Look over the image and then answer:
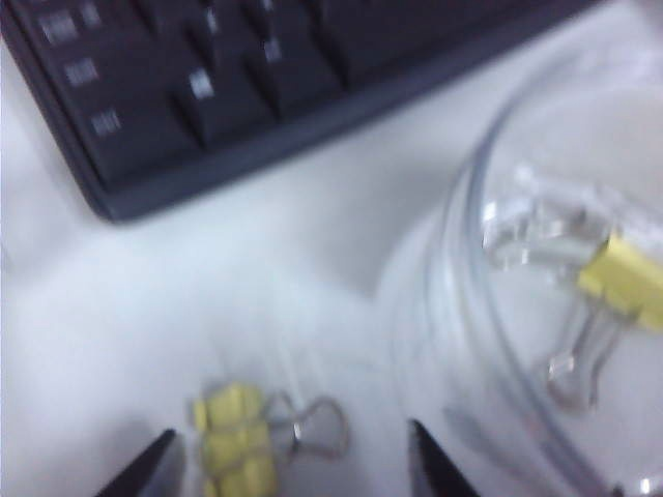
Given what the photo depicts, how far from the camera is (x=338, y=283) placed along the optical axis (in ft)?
0.46

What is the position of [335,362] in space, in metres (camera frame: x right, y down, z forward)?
(-0.001, 0.031, 0.130)

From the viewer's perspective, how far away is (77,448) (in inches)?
4.65

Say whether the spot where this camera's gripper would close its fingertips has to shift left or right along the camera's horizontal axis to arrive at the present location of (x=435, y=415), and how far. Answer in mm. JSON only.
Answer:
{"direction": "right", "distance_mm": 34}

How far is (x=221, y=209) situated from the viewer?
0.15m

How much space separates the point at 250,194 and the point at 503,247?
0.08 meters

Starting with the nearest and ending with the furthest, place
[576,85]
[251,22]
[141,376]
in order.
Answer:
[141,376], [251,22], [576,85]

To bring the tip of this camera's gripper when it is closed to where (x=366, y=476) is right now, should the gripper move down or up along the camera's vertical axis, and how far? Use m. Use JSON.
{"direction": "down", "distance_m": 0.019}

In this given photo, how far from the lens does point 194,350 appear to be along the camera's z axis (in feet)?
0.42

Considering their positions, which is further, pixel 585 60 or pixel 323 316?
pixel 585 60

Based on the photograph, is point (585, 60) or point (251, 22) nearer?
point (251, 22)

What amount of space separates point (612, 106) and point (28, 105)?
205 millimetres

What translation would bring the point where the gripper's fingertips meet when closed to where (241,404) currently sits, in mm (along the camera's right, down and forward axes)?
(-16, 1, 24)

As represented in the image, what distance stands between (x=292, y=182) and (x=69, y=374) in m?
0.08

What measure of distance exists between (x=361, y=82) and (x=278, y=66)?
0.03m

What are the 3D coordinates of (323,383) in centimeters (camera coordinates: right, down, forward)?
(-0.5, 3.6, 12.8)

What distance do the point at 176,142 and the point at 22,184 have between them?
2.21 inches

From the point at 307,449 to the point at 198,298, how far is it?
0.05 metres

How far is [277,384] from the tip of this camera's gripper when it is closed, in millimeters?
33

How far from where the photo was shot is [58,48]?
13.8 cm

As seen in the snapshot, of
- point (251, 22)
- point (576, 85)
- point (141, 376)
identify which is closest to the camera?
point (141, 376)

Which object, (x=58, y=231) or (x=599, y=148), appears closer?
(x=58, y=231)

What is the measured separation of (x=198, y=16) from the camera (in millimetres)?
146

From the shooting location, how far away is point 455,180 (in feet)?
0.51

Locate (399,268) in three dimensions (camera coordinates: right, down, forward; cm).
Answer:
(1.8, 0.6, 14.2)

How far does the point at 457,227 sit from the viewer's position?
14.6cm

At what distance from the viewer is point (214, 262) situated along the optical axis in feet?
0.46
